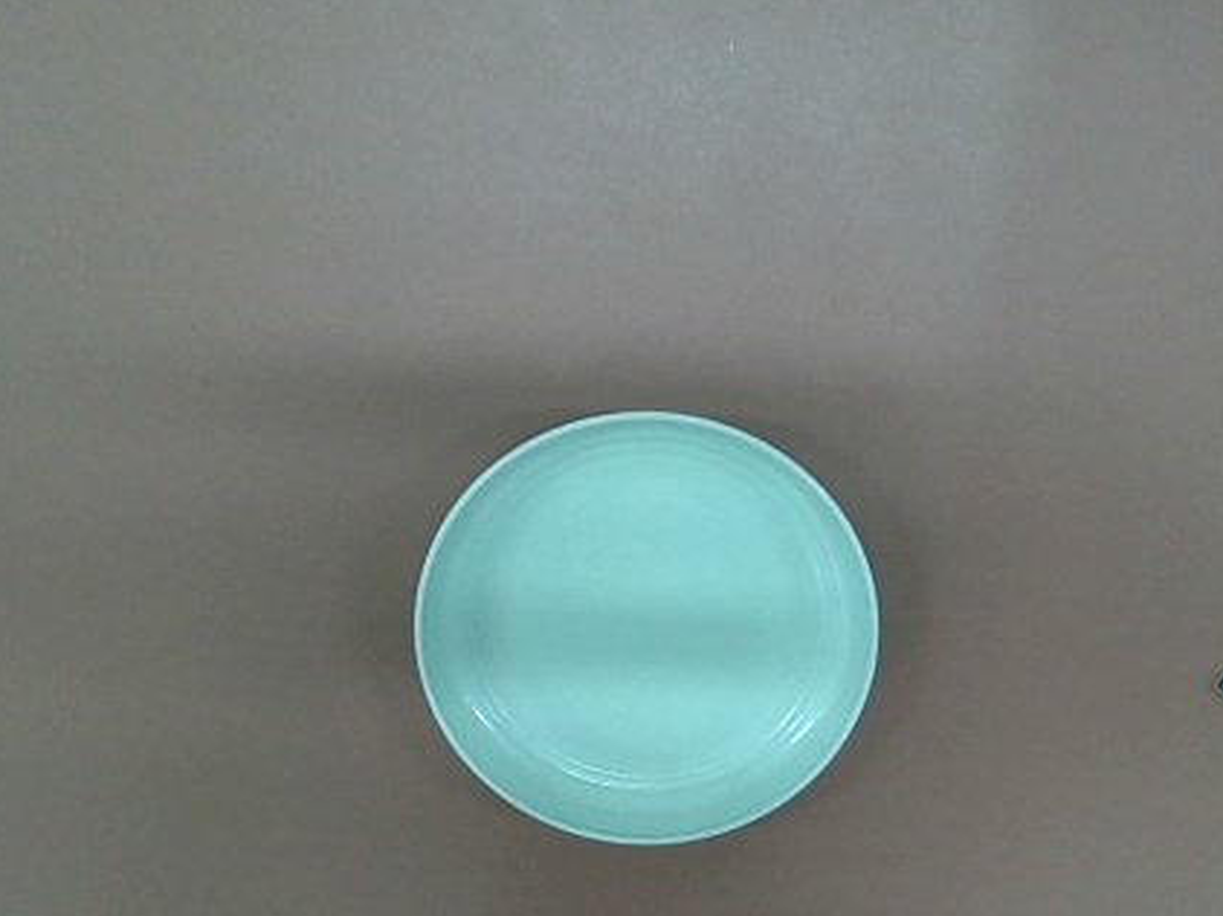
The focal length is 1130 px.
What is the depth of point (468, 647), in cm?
49.9
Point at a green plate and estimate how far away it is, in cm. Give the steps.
Pixel: (650, 598)
Opposite edges: (415, 627), (876, 627)
Apparent size = 876 − 415 = 461 px
Physical size ≈ 19.9 cm
Depth = focal length × physical size / apparent size = 1130 × 19.9 / 461 = 48.8 cm
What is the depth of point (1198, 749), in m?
0.533
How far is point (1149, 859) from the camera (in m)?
0.551
